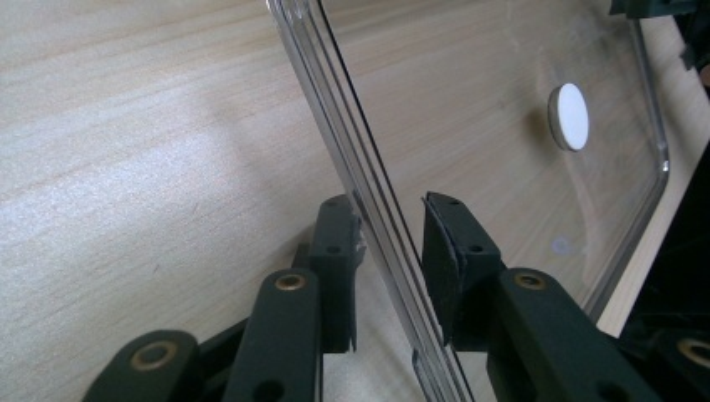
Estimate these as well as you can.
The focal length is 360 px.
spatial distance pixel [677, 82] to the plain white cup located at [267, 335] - No plain white cup visible.
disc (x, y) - [571, 118]
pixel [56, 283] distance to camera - 8.3 cm.
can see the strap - No.
